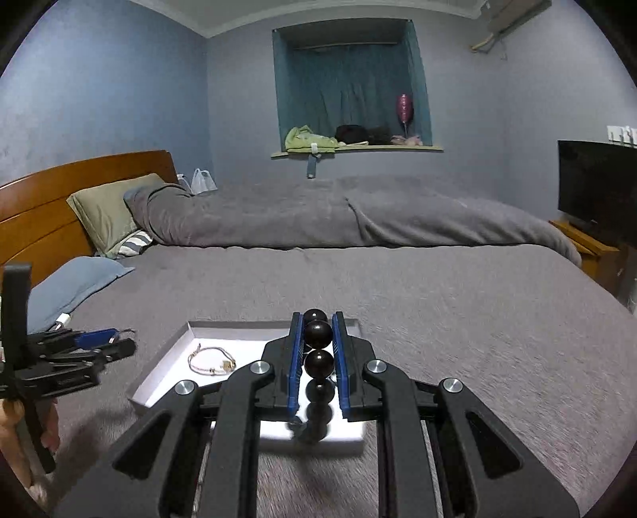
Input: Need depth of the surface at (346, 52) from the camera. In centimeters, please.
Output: Roughly 208.2 centimeters from the viewpoint.
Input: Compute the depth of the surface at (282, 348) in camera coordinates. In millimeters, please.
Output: Roughly 91 millimeters from the viewpoint.
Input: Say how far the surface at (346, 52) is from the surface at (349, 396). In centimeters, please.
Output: approx 321.7 centimeters
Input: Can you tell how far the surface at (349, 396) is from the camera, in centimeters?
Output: I'd say 6.6 centimeters.
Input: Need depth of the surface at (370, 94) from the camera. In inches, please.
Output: It's about 89.8 inches away.
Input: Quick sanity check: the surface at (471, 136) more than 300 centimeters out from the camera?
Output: No
